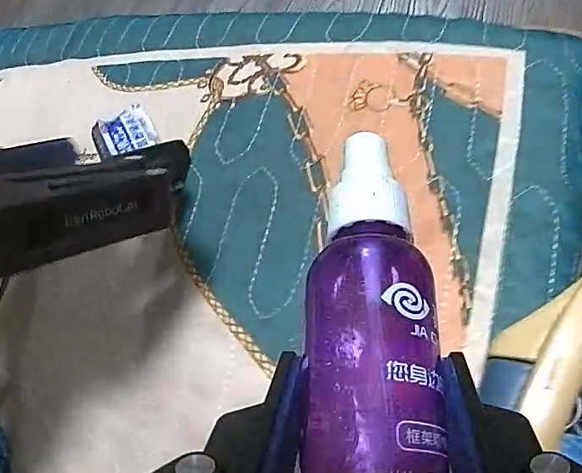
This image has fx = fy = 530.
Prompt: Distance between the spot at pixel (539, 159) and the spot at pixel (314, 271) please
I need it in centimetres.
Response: distance from the spot at pixel (539, 159) to the spot at pixel (314, 271) is roughly 10.8 centimetres

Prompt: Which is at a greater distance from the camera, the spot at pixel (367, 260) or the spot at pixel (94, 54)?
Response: Between the spot at pixel (94, 54) and the spot at pixel (367, 260), the one that lies farther from the camera is the spot at pixel (94, 54).

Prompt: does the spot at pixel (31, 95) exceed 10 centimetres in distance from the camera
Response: yes

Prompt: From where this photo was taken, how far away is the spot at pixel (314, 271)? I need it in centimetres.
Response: From the lens, the spot at pixel (314, 271) is about 13.0 centimetres away.

